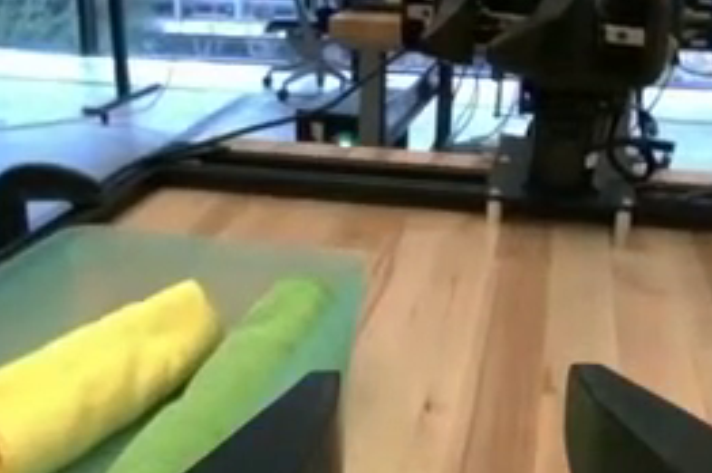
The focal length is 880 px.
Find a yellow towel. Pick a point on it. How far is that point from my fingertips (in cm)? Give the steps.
Where the fingertips would meet: at (450, 407), depth ≈ 11.0 cm
Yellow towel: at (31, 411), depth ≈ 37.9 cm
Ahead = object depth - fingertip depth = 37.9 - 11.0 = 26.9 cm
Right of the fingertips ≈ -15.6 cm
Down from the fingertips ≈ 4.9 cm
Total distance = sqrt(ahead^2 + right^2 + down^2) = sqrt(26.9^2 + (-15.6)^2 + 4.9^2) = 31.5 cm
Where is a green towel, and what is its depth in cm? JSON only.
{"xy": [194, 422], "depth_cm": 35.5}
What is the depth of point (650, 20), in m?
0.536
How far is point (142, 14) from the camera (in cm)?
400.9
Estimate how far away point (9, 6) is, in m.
4.223
